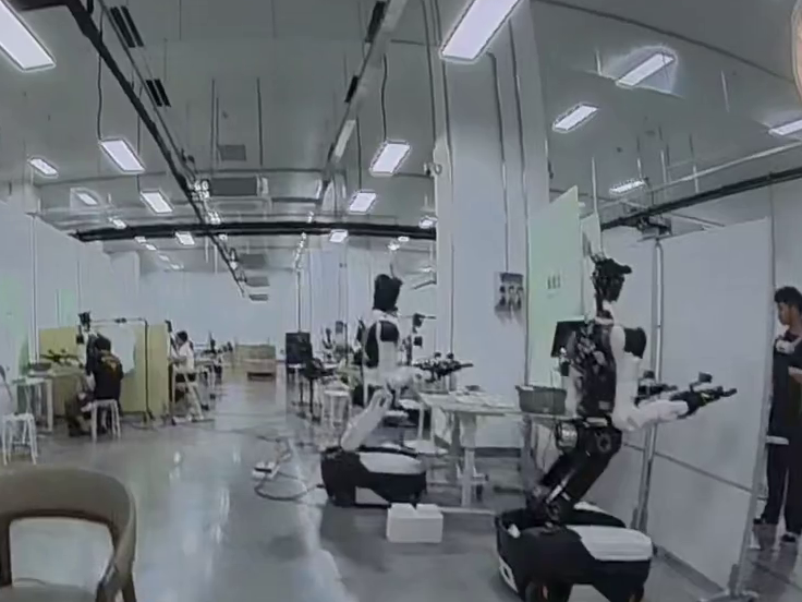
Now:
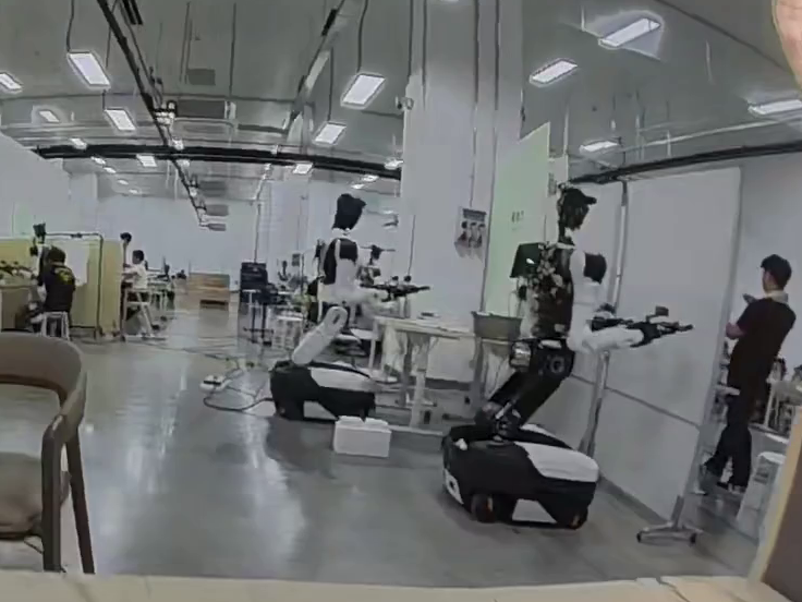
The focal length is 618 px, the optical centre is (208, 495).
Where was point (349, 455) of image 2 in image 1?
[402, 543]
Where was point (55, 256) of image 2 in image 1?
[100, 345]
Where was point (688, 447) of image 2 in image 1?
[740, 511]
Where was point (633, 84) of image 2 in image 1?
[654, 121]
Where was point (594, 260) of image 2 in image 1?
[633, 333]
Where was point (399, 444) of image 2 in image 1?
[451, 527]
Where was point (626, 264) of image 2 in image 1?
[664, 313]
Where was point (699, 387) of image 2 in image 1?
[746, 450]
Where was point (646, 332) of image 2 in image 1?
[691, 401]
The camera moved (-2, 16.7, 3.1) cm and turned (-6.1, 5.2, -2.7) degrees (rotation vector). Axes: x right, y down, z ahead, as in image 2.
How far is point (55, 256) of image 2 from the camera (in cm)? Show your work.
Match in image 1: (100, 345)
Lens distortion: too large to triangulate
Depth by eye ≈ 641.9 cm
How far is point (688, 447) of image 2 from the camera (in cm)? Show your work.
Match in image 1: (740, 511)
Lens distortion: too large to triangulate
Depth by eye ≈ 234.0 cm
